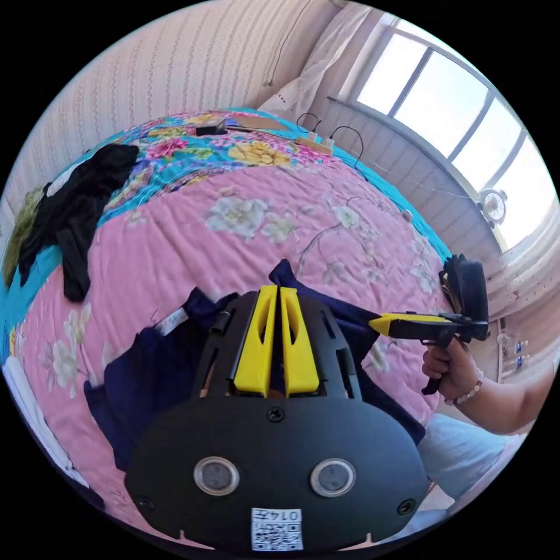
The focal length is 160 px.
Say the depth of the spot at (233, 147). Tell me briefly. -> About 464 millimeters.
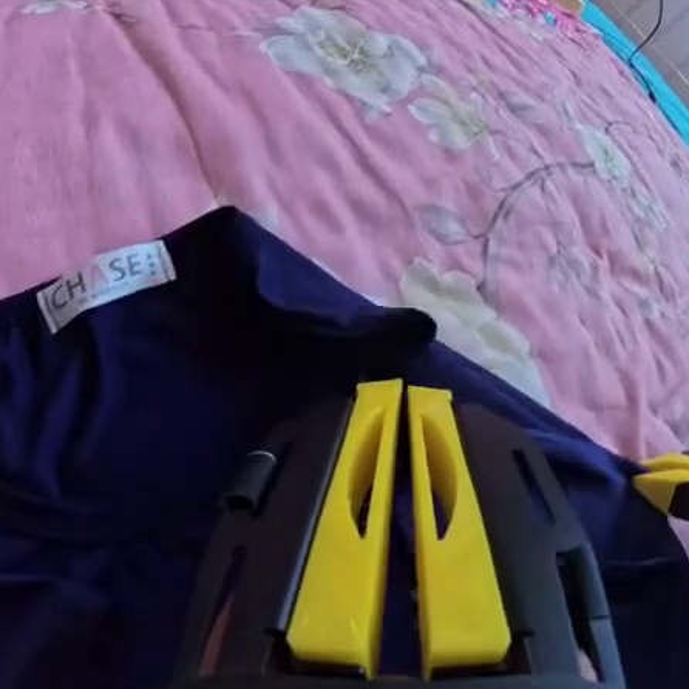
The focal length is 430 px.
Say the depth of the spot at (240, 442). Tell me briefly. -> About 172 millimeters.
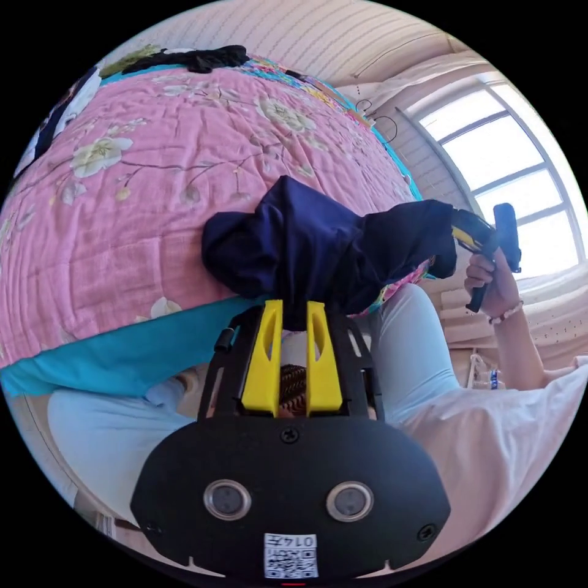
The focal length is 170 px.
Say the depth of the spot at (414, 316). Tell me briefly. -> About 369 millimeters.
